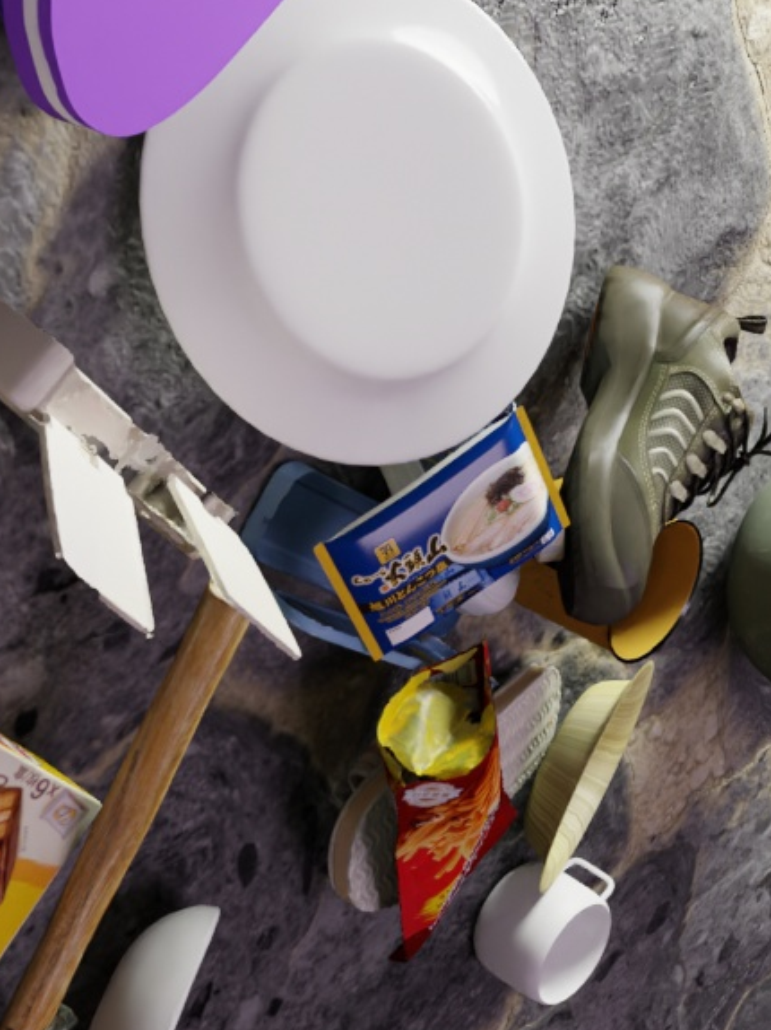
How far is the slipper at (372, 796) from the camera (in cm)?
108.4
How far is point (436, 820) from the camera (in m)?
0.964
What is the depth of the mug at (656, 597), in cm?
107.7
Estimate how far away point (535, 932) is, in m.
1.223
